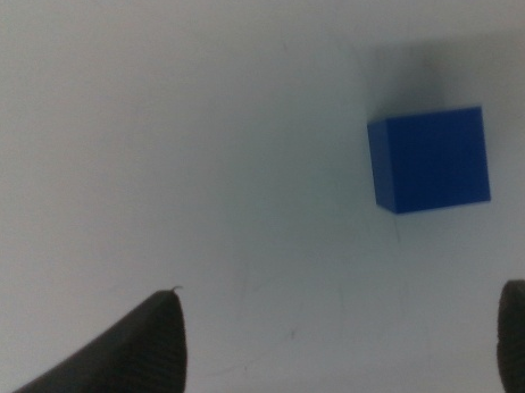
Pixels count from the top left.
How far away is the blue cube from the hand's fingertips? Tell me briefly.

15.6 cm away.

